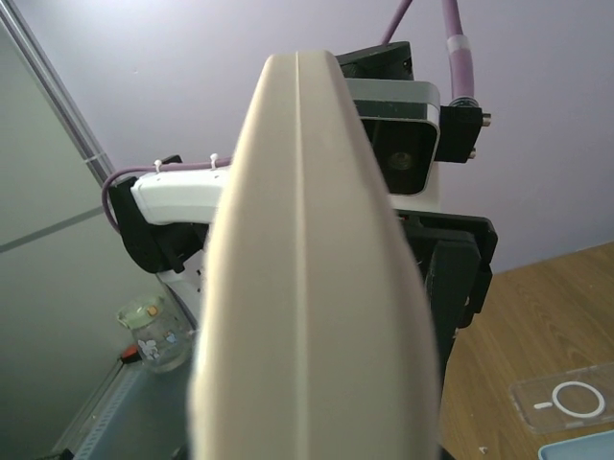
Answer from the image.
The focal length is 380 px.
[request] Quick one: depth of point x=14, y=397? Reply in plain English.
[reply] From the lens, point x=14, y=397 is about 1059 mm away.
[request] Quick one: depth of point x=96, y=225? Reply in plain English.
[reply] From the lens, point x=96, y=225 is about 850 mm away.
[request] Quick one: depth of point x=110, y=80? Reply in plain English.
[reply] From the lens, point x=110, y=80 is about 694 mm away.
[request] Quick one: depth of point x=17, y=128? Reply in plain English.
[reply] From the lens, point x=17, y=128 is about 756 mm away.
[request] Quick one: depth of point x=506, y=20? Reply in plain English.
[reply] From the lens, point x=506, y=20 is about 620 mm away.
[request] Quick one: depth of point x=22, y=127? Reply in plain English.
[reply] From the lens, point x=22, y=127 is about 754 mm away.
